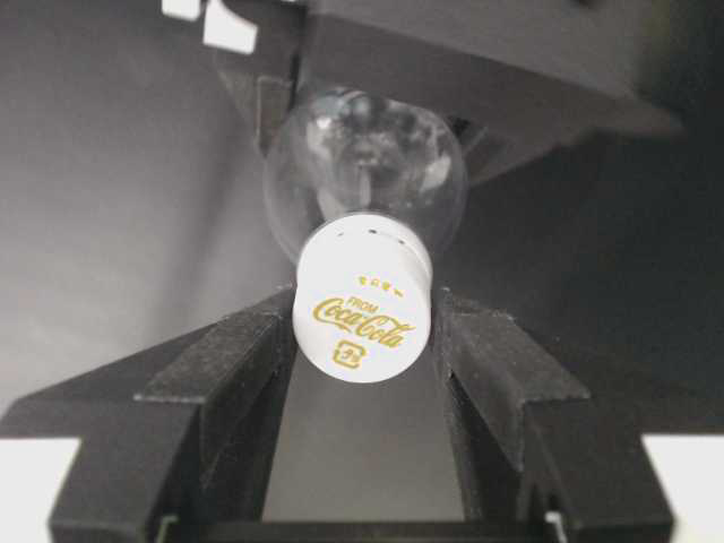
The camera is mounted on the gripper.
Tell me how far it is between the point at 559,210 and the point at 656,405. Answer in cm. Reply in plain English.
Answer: The point at 656,405 lies at a distance from the point at 559,210 of about 26.9 centimeters.
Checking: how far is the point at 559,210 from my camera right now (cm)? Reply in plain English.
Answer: The range from the camera to the point at 559,210 is 34.4 centimeters.
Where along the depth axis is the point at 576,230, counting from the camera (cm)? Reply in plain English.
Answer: The camera is separated from the point at 576,230 by 34.7 centimeters.
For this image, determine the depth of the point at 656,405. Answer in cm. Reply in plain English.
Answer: The point at 656,405 appears at a camera distance of 8.6 centimeters.
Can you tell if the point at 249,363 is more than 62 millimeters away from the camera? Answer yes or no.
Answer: yes
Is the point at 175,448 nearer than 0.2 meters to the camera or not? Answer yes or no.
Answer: yes
